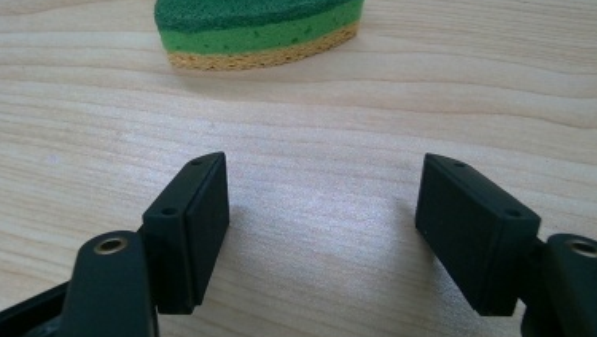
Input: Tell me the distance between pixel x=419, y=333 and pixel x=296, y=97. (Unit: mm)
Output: roughly 89 mm
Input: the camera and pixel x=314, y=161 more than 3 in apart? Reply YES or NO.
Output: YES
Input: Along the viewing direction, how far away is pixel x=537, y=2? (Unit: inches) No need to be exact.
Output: Roughly 6 in from the viewpoint.
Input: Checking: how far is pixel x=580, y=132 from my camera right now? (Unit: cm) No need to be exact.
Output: 13 cm or so.
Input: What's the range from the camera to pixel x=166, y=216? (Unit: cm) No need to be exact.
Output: 6 cm.
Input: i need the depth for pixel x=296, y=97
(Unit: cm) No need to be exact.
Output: That's 13 cm.
